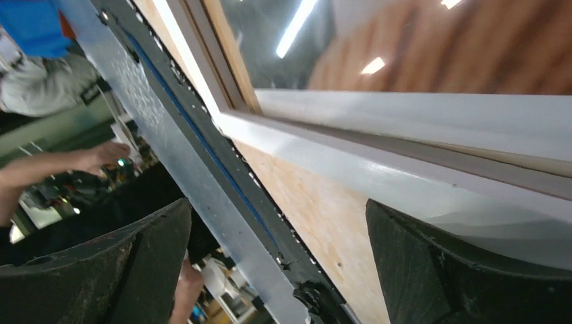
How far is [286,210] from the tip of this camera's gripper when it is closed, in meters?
0.110

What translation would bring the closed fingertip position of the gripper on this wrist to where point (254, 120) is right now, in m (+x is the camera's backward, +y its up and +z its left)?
(-0.042, 0.049, 0.017)

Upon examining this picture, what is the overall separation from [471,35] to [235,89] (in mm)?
154

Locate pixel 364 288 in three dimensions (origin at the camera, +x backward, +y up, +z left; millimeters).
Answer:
(-219, -94, -59)

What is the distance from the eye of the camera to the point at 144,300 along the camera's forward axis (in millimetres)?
97

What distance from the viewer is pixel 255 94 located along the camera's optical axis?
0.183 meters

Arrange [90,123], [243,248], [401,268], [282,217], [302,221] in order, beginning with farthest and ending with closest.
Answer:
[90,123], [243,248], [282,217], [302,221], [401,268]

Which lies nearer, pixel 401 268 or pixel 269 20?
pixel 401 268

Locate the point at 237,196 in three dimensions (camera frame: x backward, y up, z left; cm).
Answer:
(-34.0, -3.8, 5.7)

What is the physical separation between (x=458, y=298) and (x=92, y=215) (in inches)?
39.22

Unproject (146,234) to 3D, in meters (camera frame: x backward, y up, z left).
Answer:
(-0.099, -0.024, 0.047)

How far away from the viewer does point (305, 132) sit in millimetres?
151

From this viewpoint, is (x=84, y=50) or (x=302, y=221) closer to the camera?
(x=302, y=221)

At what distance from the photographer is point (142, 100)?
1.566ft

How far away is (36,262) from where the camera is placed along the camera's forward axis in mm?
73

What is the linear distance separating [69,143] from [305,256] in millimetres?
4101

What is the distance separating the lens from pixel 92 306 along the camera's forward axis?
7.0 centimetres

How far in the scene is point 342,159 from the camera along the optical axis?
0.428 feet

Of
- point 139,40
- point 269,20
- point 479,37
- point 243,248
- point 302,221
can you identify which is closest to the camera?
point 479,37

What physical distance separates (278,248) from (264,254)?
0.281 feet

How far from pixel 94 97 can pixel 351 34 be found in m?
3.148

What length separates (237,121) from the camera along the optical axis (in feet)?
0.674

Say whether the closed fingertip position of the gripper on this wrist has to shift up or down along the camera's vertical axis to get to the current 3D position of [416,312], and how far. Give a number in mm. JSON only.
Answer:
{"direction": "down", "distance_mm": 27}

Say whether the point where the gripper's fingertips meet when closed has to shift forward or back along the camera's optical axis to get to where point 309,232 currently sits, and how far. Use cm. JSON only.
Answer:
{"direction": "forward", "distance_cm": 9.4}

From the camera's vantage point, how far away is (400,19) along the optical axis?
0.271 feet

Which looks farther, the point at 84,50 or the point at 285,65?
the point at 84,50

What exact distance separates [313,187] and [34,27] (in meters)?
0.910
